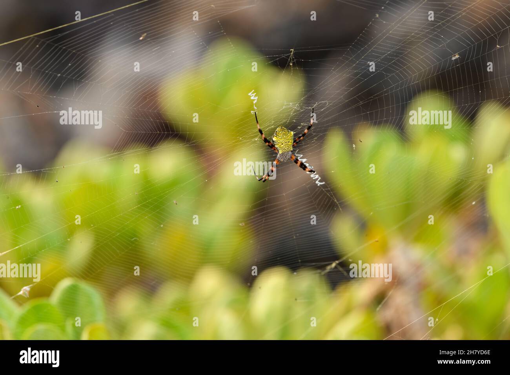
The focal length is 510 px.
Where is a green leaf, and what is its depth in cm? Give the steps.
Position in the image: (78, 304)
Edge pixels: (61, 281), (91, 323)
Size in the image = sqrt((91 - 61)^2 + (323 - 281)^2) = 52 px
Physical size ≈ 4.0 cm
Depth = focal length * physical size / size in the image = 510 * 4.0 / 52 = 39.2 cm
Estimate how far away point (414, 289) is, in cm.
42.6
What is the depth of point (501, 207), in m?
0.376
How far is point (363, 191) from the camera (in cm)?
45.6
